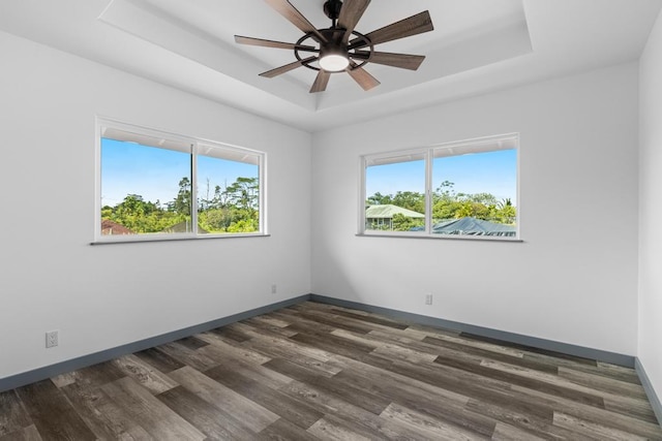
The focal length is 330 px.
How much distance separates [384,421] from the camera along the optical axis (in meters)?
2.05

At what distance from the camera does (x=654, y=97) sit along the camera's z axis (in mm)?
2293

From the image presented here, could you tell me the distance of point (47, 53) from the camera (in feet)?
8.43

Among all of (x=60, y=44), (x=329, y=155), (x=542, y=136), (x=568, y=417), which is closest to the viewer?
(x=568, y=417)

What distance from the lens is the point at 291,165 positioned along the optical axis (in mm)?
4754

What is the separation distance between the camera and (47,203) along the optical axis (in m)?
2.57

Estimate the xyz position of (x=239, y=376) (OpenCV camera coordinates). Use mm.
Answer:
(-726, 1239, 2637)

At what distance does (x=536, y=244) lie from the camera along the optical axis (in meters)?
3.21

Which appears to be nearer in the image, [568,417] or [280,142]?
[568,417]

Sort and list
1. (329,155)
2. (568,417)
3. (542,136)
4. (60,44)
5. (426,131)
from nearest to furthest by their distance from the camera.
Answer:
(568,417) → (60,44) → (542,136) → (426,131) → (329,155)

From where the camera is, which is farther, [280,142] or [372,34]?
[280,142]

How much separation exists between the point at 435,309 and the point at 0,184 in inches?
160

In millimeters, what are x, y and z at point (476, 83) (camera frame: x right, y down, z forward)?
(1405, -1330, 3213)

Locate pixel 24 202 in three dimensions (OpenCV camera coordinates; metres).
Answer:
(-2.27, -0.13, 2.46)

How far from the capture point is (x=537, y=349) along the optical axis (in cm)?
316

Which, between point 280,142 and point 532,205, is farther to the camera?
point 280,142

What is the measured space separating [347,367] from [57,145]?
9.65 ft

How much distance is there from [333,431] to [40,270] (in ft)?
8.09

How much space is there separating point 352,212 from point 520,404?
293 cm

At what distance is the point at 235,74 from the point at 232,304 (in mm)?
2532

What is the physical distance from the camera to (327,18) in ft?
8.59

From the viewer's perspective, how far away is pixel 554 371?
8.89 ft

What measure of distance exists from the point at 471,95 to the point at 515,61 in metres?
0.74
